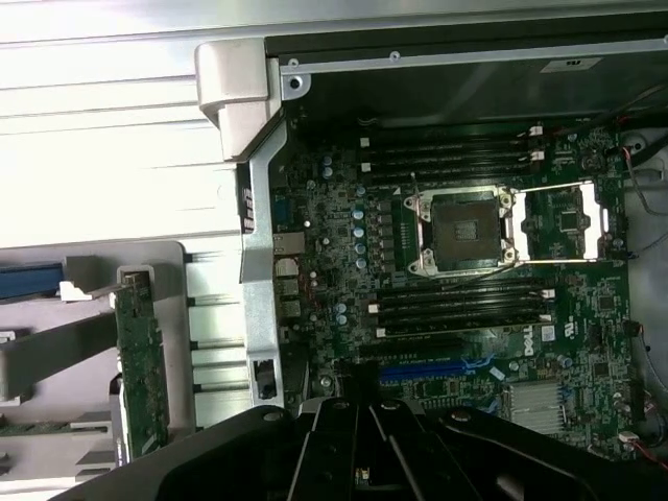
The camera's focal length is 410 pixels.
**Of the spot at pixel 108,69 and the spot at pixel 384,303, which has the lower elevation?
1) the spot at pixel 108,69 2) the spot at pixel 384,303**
1

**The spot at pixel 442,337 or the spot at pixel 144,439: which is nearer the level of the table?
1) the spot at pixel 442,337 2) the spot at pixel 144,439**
1

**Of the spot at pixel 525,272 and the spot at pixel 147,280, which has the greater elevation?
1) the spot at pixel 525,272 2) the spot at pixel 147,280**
2

